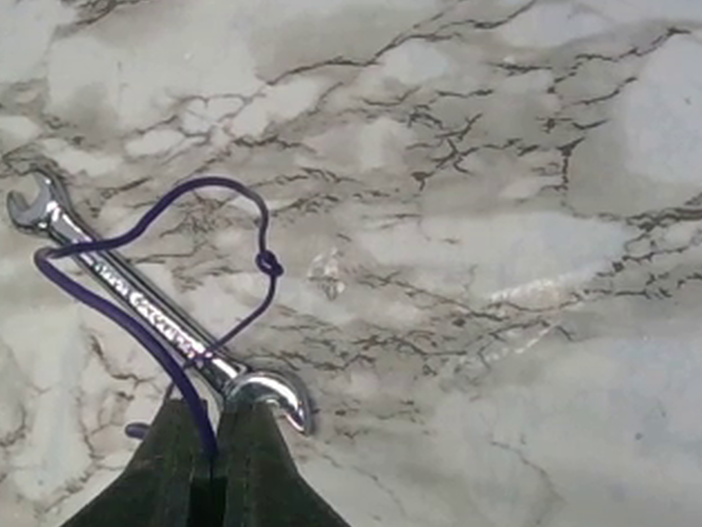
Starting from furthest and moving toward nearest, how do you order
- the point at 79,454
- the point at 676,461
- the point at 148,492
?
the point at 79,454 → the point at 676,461 → the point at 148,492

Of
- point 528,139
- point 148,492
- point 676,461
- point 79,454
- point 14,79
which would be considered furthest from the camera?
point 14,79

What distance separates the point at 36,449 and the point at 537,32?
21.9 cm

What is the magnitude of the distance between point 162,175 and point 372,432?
0.378ft

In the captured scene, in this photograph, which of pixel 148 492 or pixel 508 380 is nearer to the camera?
pixel 148 492

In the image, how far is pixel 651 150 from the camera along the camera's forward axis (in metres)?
0.24

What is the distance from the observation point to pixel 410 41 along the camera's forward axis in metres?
0.27

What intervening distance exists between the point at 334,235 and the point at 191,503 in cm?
18.2

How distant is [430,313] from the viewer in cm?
25.7

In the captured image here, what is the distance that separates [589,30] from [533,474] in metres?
0.12

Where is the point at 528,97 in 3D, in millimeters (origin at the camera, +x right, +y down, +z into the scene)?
(49, -46, 254)

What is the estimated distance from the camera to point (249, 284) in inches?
11.08

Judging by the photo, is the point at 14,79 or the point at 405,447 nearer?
the point at 405,447

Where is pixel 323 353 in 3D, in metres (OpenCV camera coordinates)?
(-0.009, 0.028, 0.268)

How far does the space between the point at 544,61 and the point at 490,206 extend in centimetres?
4.3

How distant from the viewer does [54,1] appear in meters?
0.33

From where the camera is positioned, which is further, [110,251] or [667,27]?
[110,251]

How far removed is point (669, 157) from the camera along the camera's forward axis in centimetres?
23.7

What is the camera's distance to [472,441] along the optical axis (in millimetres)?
247

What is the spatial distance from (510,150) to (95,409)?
0.538 ft

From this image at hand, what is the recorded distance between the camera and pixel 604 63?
24.7cm

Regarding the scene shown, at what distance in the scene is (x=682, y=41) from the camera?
24.0 centimetres

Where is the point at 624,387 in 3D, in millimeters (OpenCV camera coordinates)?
(70, 32, 233)
